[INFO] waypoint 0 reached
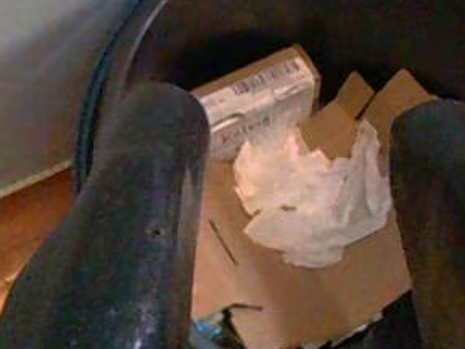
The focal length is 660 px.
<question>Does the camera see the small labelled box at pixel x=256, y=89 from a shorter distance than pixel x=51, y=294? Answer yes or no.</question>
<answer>no</answer>
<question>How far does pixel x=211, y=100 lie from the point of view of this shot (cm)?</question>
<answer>That's 48.4 centimeters.</answer>
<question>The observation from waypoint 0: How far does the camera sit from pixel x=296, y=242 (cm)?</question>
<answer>That's 47.4 centimeters.</answer>
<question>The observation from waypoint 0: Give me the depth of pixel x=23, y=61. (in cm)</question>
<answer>That's 37.6 centimeters.</answer>
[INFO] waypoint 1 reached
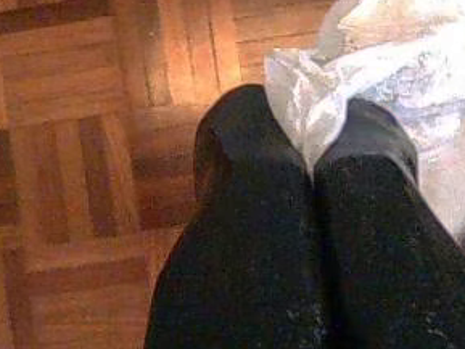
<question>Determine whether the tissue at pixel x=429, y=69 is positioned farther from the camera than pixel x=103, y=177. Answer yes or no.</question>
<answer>no</answer>
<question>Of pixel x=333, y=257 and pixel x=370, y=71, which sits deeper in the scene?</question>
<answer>Pixel x=370, y=71, I'd say.</answer>
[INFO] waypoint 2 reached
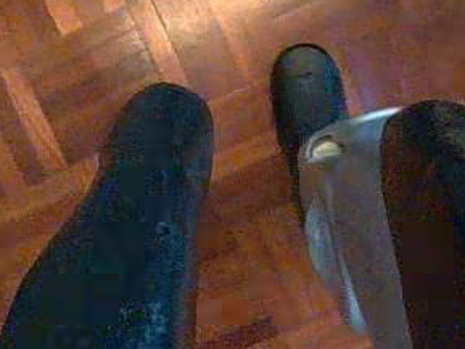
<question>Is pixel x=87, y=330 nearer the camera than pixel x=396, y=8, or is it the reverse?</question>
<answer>Pixel x=87, y=330 is nearer the lens.</answer>
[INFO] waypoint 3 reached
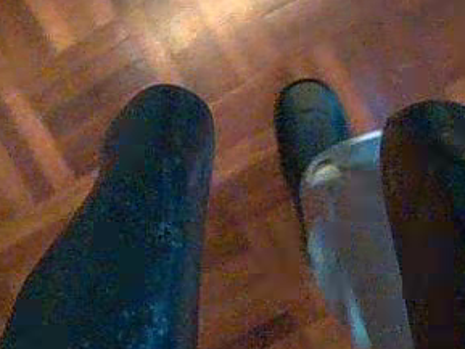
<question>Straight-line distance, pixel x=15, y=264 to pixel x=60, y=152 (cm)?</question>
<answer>The distance is about 12.6 centimeters.</answer>
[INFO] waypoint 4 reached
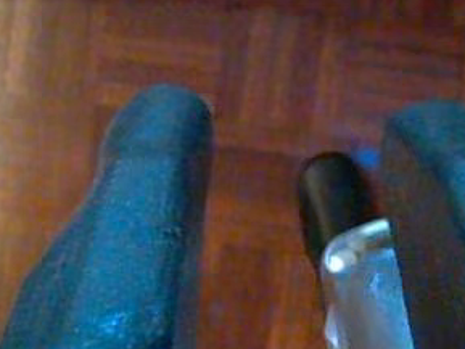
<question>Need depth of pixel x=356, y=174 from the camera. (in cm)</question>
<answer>I'd estimate 65.2 centimeters.</answer>
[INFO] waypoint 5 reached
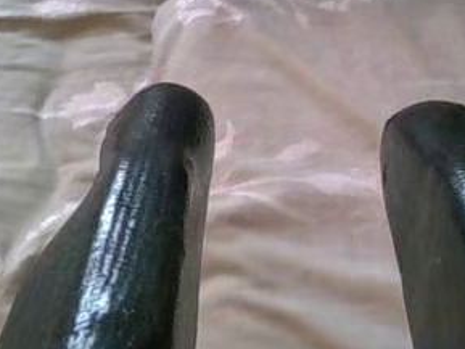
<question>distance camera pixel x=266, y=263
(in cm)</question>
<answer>Looks like 35.9 centimeters.</answer>
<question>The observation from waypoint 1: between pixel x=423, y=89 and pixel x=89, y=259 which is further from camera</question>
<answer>Pixel x=89, y=259.</answer>
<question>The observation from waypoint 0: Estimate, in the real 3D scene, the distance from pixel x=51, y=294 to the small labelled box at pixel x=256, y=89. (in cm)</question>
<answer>Approximately 43.7 centimeters.</answer>
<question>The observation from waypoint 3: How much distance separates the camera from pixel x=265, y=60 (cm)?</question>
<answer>Approximately 62.4 centimeters.</answer>
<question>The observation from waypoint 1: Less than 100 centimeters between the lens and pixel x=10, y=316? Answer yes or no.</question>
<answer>yes</answer>
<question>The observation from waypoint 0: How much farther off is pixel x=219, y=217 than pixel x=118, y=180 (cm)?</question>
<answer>Pixel x=219, y=217 is farther by 39.1 centimeters.</answer>
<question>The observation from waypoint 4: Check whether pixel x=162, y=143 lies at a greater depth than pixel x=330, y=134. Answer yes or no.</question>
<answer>no</answer>
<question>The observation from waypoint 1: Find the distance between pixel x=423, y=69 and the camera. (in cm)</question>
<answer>It's 10.3 centimeters away.</answer>
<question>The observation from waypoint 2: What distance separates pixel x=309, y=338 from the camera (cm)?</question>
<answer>It's roughly 67.1 centimeters from the lens.</answer>
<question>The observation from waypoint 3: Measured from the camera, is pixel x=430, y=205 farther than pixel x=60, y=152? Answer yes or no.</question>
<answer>no</answer>
